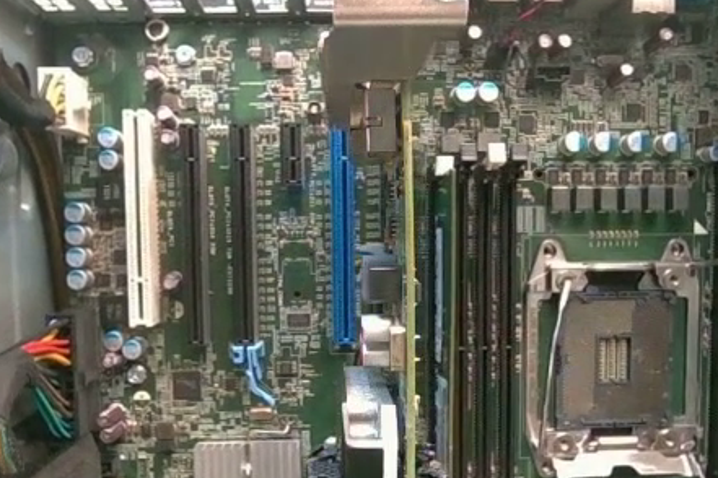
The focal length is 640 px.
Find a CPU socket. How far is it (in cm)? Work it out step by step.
Position in the image: (609, 373)
Opposite edges: (612, 262), (612, 473)
Size in the image = 473 - 262 = 211 px
Physical size ≈ 8.9 cm
Depth = focal length × physical size / size in the image = 640 × 8.9 / 211 = 27.0 cm
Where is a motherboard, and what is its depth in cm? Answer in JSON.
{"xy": [598, 145], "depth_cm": 26.2}
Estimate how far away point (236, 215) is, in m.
0.263
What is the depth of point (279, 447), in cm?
27.1
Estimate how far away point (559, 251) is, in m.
0.272
